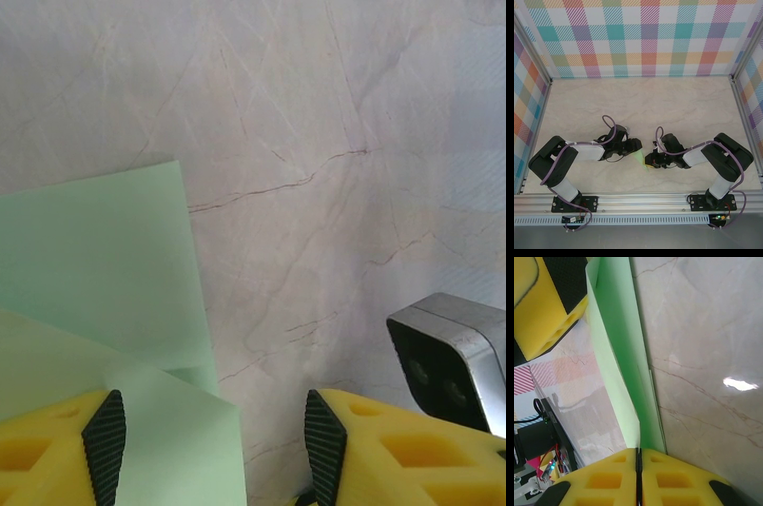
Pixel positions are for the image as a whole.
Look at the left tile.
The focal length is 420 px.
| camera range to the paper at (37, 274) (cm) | 8.0 |
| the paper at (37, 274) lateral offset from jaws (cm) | left by 3.4 |
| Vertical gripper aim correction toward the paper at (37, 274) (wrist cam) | up |
